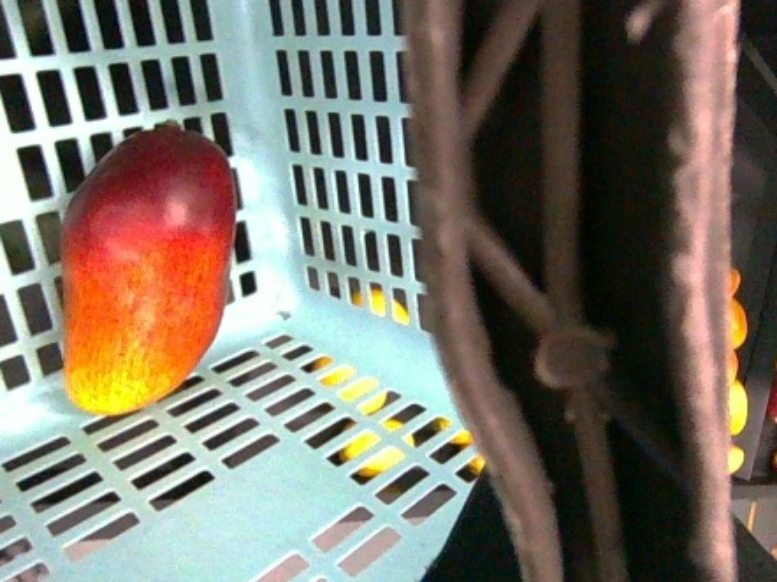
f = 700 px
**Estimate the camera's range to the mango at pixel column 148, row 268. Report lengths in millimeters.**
251 mm

